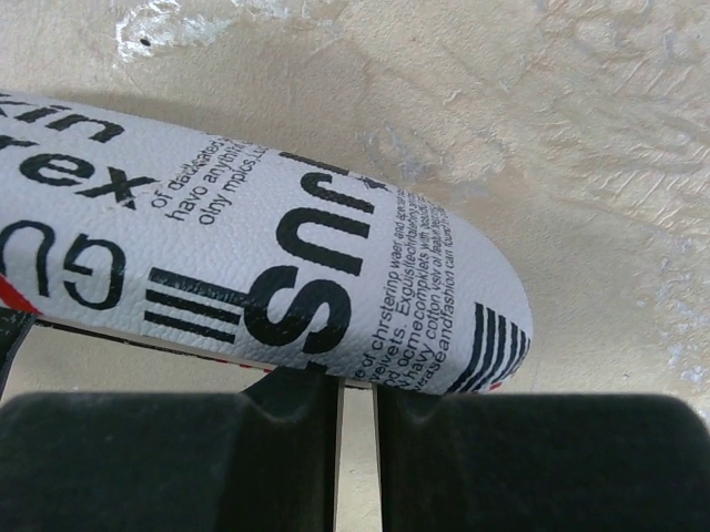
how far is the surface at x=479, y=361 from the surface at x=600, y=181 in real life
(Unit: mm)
90mm
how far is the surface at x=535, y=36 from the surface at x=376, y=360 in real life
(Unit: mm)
105mm
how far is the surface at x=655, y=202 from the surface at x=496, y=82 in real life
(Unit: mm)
68mm
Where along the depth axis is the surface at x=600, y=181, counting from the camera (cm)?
14.0cm
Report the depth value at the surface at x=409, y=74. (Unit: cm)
12.7cm
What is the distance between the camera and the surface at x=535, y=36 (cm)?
12.4cm
